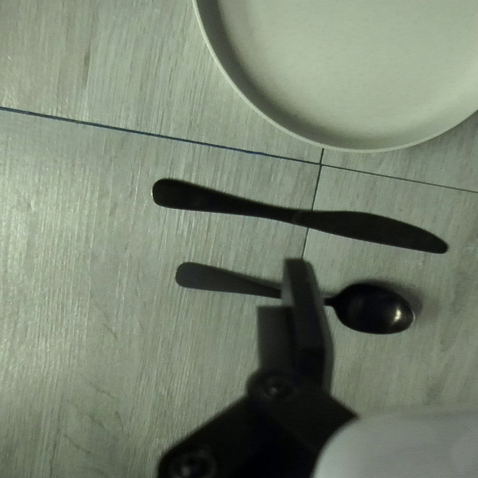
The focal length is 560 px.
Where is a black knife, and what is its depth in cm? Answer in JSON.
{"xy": [176, 193], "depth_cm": 41.9}
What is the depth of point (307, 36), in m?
0.398
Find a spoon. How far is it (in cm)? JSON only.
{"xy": [372, 309], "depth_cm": 45.7}
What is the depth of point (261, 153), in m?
0.419
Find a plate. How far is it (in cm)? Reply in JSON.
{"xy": [365, 74], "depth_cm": 40.9}
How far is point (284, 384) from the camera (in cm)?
10.8
